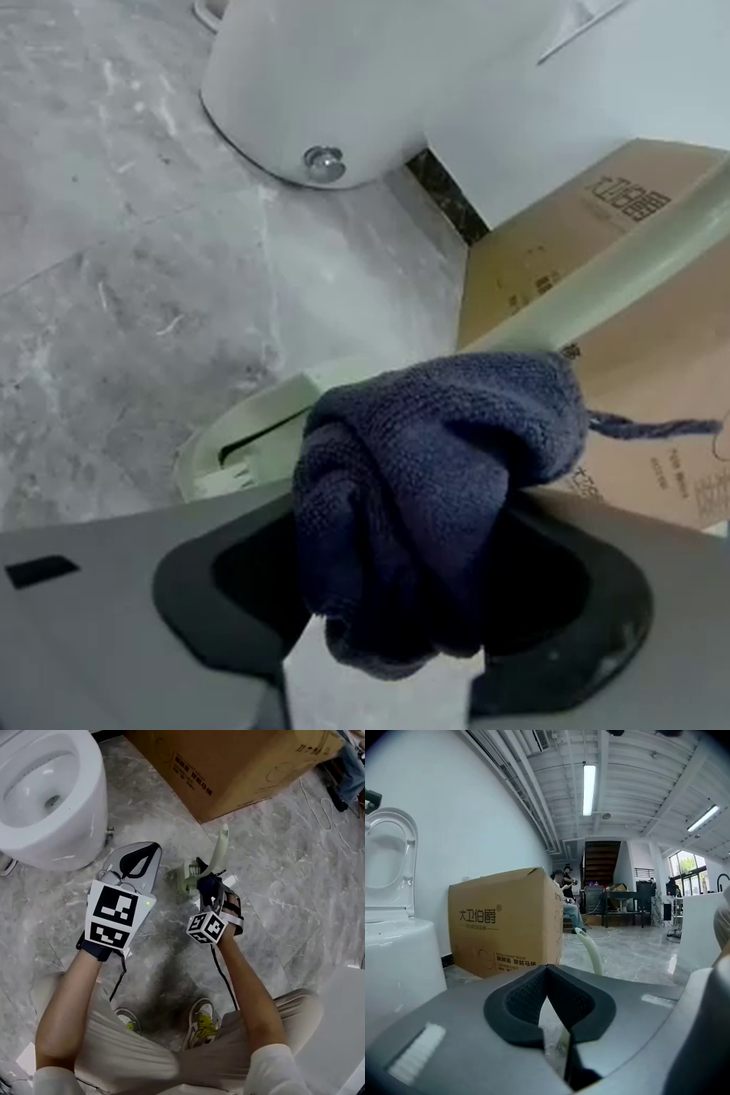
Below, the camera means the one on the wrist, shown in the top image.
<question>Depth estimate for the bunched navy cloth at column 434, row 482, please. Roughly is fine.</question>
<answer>Around 7 centimetres.</answer>
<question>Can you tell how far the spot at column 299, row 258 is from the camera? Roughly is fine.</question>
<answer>Roughly 37 centimetres.</answer>
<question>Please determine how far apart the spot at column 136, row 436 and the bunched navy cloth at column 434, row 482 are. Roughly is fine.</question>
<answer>I'd say 20 centimetres.</answer>
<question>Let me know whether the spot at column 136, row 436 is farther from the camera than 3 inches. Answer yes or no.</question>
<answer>Yes.</answer>
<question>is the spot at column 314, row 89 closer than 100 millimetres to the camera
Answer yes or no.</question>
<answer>No.</answer>
